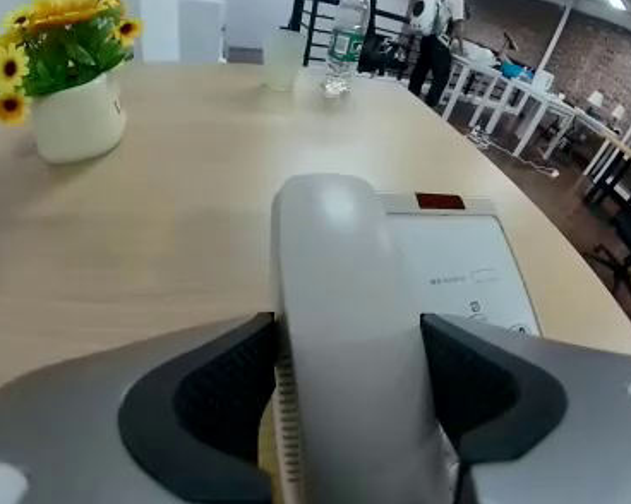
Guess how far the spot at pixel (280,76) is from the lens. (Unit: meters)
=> It's roughly 0.393 m from the lens.
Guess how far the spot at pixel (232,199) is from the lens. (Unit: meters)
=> It's roughly 0.227 m from the lens.
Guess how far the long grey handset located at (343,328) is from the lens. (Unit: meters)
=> It's roughly 0.085 m from the lens.
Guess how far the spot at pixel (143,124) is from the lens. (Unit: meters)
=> It's roughly 0.277 m from the lens.
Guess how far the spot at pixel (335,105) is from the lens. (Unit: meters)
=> It's roughly 0.405 m from the lens.
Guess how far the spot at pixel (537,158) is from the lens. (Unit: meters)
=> It's roughly 2.601 m from the lens.
